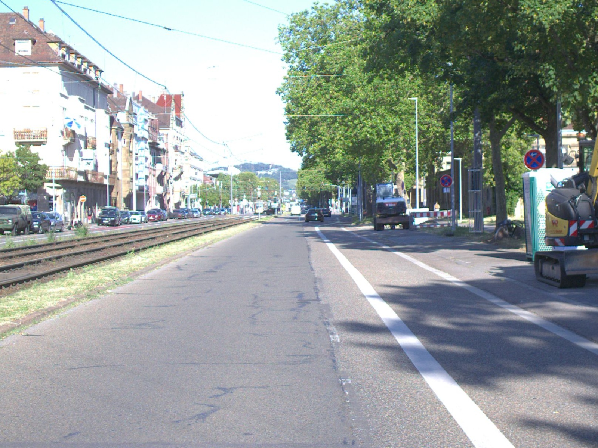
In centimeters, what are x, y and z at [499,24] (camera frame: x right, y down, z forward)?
(503, -497, 3206)

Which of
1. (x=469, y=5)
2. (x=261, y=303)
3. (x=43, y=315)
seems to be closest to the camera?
(x=43, y=315)

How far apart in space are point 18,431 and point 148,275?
696 inches

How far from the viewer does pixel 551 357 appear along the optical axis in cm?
1361

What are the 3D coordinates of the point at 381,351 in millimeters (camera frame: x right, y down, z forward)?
(880, 1347, 13655)

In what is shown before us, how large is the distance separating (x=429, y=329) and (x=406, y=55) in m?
37.0

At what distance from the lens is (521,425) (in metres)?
9.32

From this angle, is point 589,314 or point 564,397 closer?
point 564,397

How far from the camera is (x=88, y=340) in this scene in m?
14.7

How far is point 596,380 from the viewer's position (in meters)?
11.9

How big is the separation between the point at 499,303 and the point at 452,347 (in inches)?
273

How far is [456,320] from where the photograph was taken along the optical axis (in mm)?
17573

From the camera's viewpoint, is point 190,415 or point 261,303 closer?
point 190,415

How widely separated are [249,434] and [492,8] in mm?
27734

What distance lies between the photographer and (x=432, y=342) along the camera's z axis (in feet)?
48.0

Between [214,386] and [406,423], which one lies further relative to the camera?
[214,386]

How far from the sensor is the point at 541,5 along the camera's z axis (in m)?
29.2

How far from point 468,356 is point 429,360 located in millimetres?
653

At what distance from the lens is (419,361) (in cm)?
1294

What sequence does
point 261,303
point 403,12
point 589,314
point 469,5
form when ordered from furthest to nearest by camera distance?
point 403,12, point 469,5, point 261,303, point 589,314

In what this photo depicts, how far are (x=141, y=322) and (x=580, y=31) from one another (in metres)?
20.9

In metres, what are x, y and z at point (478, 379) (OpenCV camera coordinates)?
(1.63, 1.40, 11.65)

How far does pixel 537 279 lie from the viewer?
2577 centimetres
